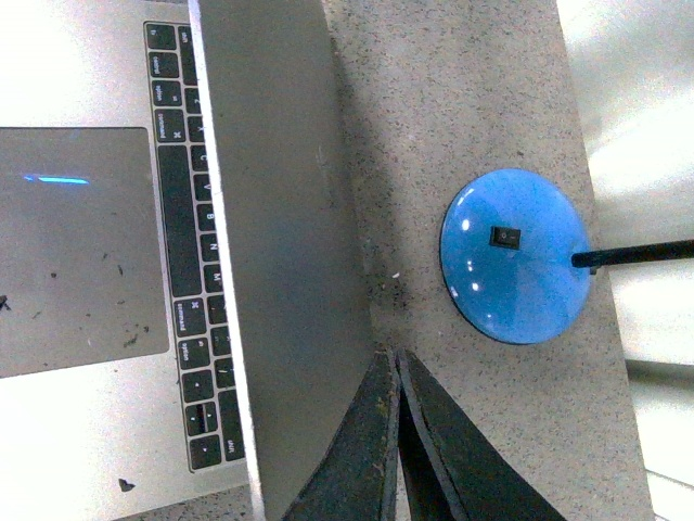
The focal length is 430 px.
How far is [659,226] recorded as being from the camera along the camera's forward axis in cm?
35.2

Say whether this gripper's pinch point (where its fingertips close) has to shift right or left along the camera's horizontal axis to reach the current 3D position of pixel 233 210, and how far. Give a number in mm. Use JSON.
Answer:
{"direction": "left", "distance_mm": 34}

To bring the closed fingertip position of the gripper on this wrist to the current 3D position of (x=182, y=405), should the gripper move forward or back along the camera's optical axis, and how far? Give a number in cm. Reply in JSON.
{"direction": "forward", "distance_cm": 14.5}

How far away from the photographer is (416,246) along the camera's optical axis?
315 millimetres

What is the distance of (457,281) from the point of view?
310 mm

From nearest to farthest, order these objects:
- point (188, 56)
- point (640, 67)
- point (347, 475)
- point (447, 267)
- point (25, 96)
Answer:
point (347, 475) < point (25, 96) < point (188, 56) < point (447, 267) < point (640, 67)

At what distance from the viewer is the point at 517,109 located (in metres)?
0.366

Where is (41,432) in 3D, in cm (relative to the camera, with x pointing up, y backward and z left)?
(-8.7, -22.2, 15.9)

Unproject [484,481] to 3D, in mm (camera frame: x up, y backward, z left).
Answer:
(-31, -62, -20)

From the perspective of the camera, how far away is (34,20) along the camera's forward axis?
0.247 meters

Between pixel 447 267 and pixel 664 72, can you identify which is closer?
pixel 447 267

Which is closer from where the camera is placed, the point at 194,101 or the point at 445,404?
the point at 445,404

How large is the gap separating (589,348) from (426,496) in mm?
338

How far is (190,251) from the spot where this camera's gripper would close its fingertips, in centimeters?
18.9

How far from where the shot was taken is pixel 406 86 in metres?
0.332

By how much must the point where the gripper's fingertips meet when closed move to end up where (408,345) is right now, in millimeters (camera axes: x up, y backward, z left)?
(-34, -202, -35)

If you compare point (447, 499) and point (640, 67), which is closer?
point (447, 499)

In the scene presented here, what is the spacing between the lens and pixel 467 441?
0.070m

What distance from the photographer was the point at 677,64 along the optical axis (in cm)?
34.6

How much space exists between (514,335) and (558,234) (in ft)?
0.278

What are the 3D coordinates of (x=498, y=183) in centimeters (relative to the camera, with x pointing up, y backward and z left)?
(6.3, -33.1, -11.6)

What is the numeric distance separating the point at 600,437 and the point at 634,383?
0.215ft

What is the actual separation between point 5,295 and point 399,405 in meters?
0.235

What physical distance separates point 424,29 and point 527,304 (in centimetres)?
23.2

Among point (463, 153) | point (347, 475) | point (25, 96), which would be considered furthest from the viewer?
point (463, 153)

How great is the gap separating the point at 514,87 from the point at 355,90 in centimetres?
15.0

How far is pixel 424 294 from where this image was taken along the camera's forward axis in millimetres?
312
